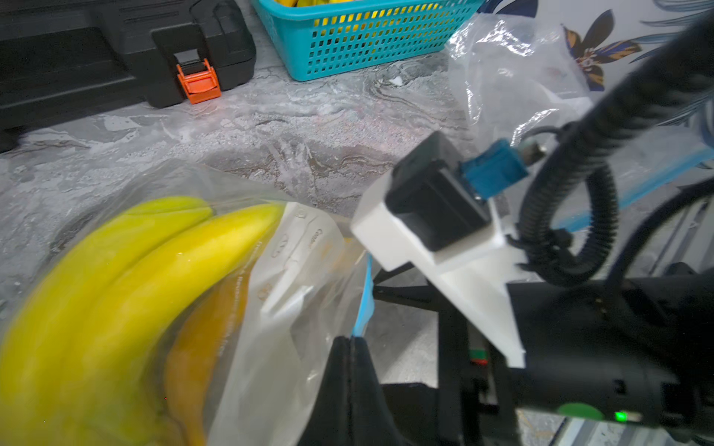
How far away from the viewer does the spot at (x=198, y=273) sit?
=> Approx. 5.9 inches.
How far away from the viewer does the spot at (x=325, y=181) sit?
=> Approx. 11.3 inches.
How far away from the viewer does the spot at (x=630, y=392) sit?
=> Approx. 3.9 inches.
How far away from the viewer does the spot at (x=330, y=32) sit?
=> Approx. 11.4 inches.
